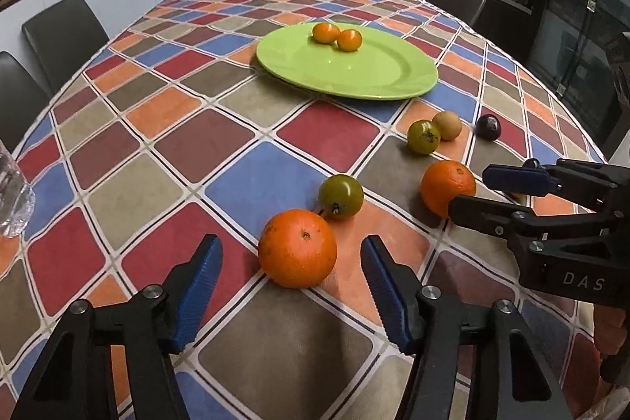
Prompt: Regarding the picture, is the green plate at (388, 69) down or up from the dark fruit at (339, 193)?
Response: up

Prompt: Would the dark fruit at (339, 193) be narrow enough for fingers opened to 1 cm?
Response: no

Prompt: To reach where the dark fruit at (339, 193) sits, must the green plate at (388, 69) move closer to the camera or farther from the camera?
Response: closer

